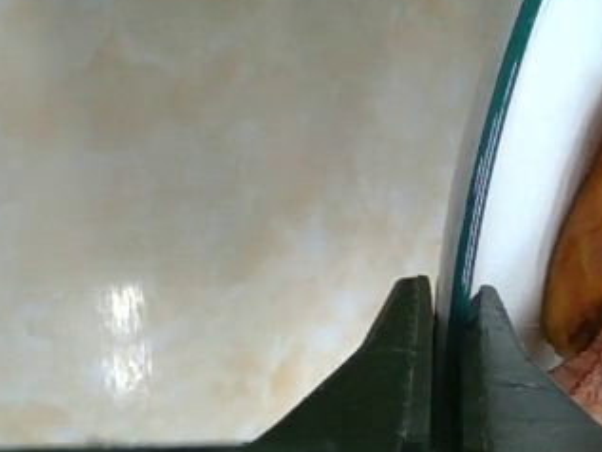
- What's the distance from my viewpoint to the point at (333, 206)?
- 32.9 cm
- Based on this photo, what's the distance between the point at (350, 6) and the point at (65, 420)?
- 17.7 cm
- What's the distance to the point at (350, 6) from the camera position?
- 31.6 cm
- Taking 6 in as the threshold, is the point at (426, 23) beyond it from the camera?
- yes
